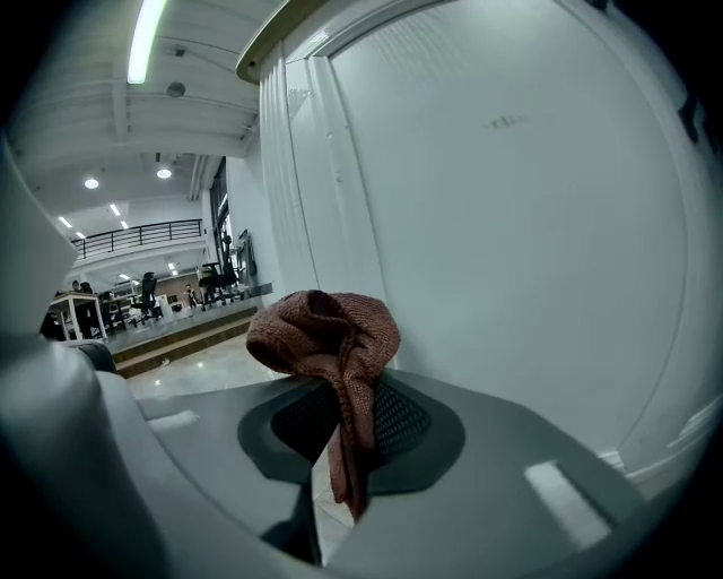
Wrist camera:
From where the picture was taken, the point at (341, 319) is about 88 millimetres away.
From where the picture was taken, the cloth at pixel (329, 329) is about 87 millimetres away.
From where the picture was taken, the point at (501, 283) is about 66 millimetres away.
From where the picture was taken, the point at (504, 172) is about 54 millimetres away.
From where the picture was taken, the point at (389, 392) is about 79 millimetres away.
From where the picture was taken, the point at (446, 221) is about 73 millimetres away.
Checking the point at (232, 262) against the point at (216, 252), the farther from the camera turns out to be the point at (216, 252).
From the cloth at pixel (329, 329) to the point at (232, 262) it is 3256 millimetres.
